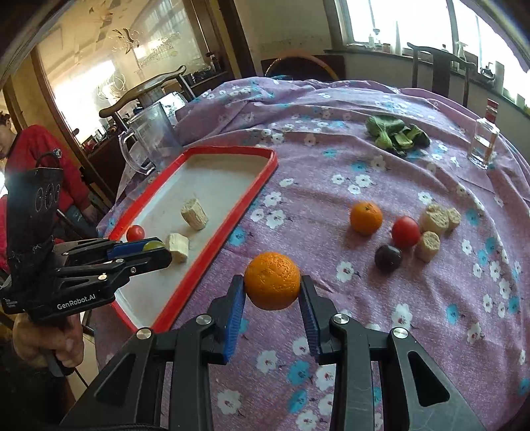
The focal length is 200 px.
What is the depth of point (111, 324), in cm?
20.0
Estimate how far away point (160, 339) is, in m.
0.068
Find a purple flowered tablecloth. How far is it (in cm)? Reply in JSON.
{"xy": [331, 165], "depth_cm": 28.6}
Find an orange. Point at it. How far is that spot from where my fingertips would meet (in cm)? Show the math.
Where the fingertips would meet: at (271, 284), depth ≈ 12.9 cm
Orange: at (272, 285), depth ≈ 10.7 cm
Ahead = object depth − fingertip depth = 10.7 − 12.9 = -2.2 cm
Right of the fingertips ≈ 0.1 cm
Down from the fingertips ≈ -0.6 cm
Total distance = √(ahead² + right² + down²) = √((-2.2)² + 0.1² + (-0.6)²) = 2.3 cm
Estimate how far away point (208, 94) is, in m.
0.409
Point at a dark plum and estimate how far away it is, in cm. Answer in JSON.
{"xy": [388, 258], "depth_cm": 16.4}
